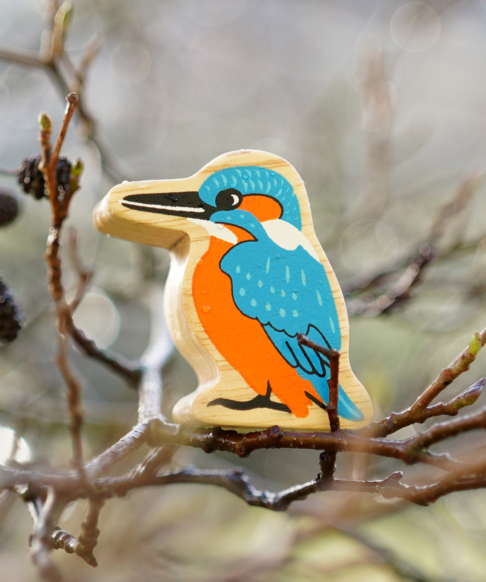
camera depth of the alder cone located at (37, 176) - 19 cm
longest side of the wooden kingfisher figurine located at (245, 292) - 8 cm
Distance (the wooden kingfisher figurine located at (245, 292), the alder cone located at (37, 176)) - 7 cm
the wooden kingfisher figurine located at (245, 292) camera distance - 18 cm
